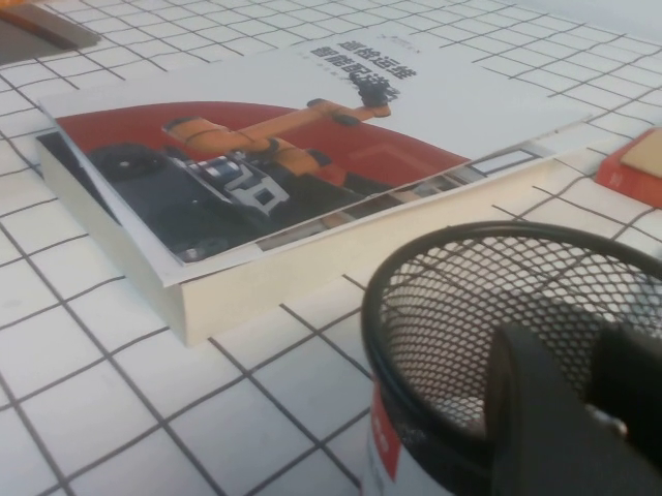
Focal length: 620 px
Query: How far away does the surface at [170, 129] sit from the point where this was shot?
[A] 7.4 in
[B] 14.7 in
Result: [B]
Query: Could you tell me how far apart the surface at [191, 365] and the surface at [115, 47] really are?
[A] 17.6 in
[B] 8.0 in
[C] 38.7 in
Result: [A]
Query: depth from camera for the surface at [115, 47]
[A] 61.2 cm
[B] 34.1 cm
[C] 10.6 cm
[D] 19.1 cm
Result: [A]
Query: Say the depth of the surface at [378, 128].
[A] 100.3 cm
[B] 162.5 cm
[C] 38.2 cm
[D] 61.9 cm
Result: [C]
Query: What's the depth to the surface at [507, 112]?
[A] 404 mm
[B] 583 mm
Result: [A]
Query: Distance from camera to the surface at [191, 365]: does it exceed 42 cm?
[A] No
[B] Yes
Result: [A]
